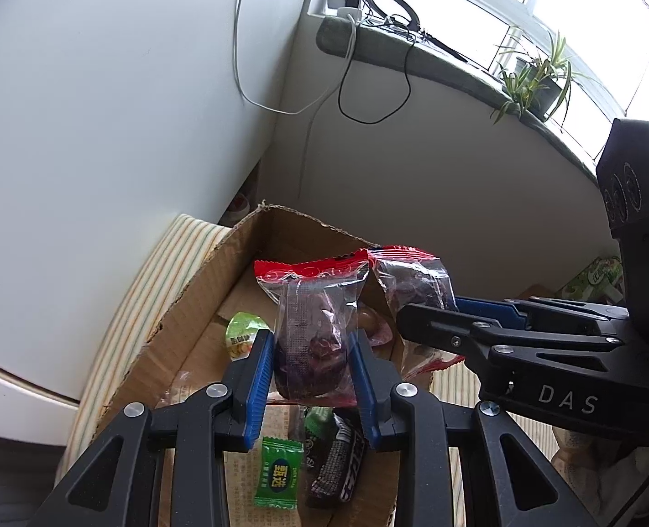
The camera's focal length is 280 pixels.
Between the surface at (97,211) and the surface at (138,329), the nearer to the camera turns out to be the surface at (97,211).
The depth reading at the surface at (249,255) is 24.5 cm.
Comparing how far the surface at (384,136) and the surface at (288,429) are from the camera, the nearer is the surface at (288,429).
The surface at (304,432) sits 16.1 cm from the camera.
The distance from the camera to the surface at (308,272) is 12.7 cm.
